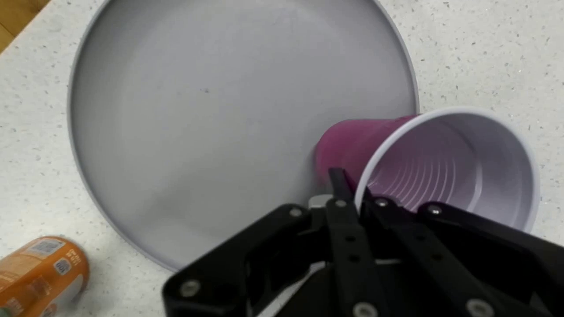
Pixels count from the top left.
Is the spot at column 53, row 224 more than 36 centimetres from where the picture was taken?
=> no
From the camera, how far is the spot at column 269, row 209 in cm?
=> 26.5
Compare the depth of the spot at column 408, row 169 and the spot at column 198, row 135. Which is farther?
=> spot at column 198, row 135
